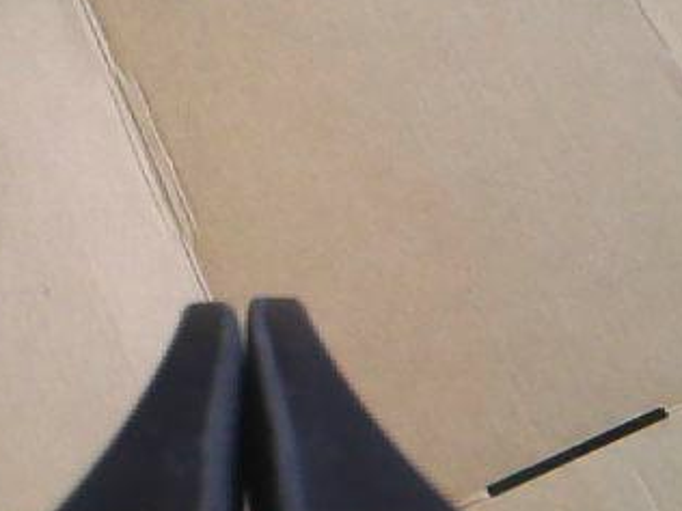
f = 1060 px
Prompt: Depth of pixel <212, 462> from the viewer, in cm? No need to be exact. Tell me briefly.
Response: Close to 9 centimeters.

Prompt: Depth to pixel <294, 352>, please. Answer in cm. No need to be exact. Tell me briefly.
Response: Approximately 10 centimeters.

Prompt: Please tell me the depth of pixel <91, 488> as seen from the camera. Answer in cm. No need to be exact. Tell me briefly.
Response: 8 centimeters, roughly.

